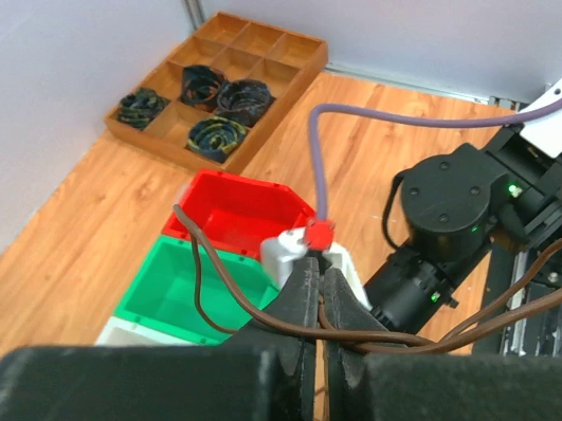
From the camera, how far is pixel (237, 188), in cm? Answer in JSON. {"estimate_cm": 68.0}
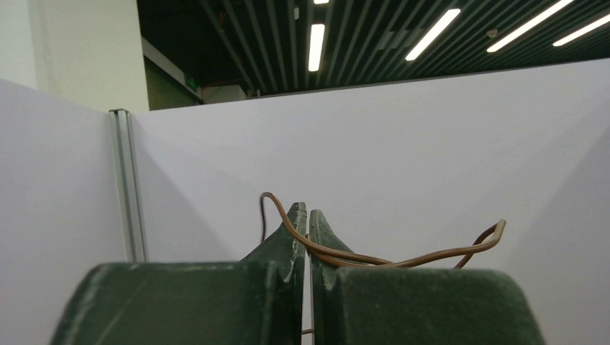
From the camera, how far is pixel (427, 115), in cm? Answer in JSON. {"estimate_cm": 67.1}
